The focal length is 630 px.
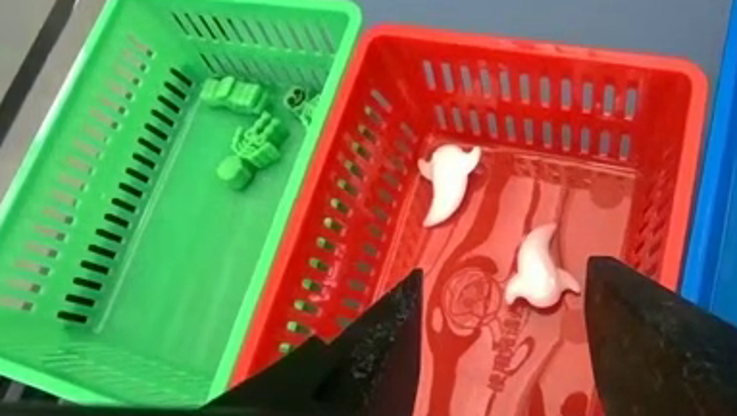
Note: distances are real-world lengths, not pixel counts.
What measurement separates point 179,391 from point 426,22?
0.588 ft

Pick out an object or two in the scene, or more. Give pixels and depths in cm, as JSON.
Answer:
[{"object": "green basket", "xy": [101, 272], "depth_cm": 27.1}, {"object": "red basket", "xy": [584, 158], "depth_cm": 22.5}]

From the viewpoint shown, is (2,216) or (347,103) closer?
(347,103)

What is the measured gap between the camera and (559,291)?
0.209m

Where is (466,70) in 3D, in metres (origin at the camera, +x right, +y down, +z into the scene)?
(0.034, -0.047, 0.209)

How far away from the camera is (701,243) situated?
0.155 meters

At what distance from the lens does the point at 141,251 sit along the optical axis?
0.276m

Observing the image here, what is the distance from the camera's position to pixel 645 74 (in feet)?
0.584

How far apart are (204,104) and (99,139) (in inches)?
1.93

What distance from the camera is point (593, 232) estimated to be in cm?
21.8

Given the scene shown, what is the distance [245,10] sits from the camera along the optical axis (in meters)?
0.239

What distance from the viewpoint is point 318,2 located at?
22.3 cm

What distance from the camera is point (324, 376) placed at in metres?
0.066

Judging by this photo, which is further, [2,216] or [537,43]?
[2,216]

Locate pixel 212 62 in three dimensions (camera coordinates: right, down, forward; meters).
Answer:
(-0.068, -0.064, 0.279)

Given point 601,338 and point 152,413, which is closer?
point 152,413

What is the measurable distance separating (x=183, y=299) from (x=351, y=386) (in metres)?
0.211

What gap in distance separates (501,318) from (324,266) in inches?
2.56
